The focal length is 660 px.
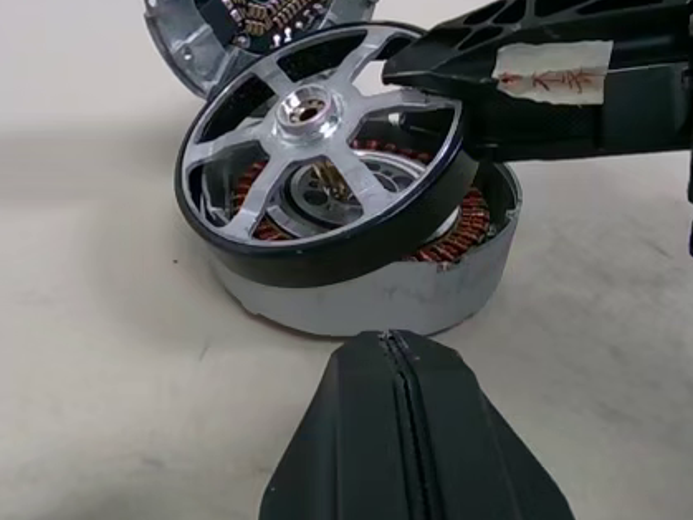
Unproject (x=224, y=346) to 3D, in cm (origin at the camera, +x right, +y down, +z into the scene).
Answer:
(-3.2, 2.3, 17.0)

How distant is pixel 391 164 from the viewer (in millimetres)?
174

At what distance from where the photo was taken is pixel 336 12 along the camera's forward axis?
224mm

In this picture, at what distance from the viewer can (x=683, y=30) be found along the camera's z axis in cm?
13.5

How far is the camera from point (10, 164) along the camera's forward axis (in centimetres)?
24.0

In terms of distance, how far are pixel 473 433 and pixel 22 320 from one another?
0.145 m

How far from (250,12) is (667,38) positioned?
4.79 inches

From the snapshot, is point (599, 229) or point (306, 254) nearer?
point (306, 254)

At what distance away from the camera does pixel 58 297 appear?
182 mm

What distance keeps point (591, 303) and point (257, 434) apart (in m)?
0.107

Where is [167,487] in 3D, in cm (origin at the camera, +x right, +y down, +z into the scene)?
(-3.8, 4.8, 13.5)

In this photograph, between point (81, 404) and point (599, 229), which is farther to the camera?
point (599, 229)

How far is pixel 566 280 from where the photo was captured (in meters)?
0.202

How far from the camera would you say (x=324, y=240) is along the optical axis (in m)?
0.148

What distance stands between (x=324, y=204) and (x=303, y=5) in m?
0.083

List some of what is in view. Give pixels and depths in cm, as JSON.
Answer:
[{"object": "spoked rotor", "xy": [316, 149], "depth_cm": 16.8}, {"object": "motor housing", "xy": [454, 265], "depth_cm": 16.3}]

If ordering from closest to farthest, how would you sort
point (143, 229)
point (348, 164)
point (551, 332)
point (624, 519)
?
1. point (624, 519)
2. point (348, 164)
3. point (551, 332)
4. point (143, 229)

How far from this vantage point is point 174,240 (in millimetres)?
208
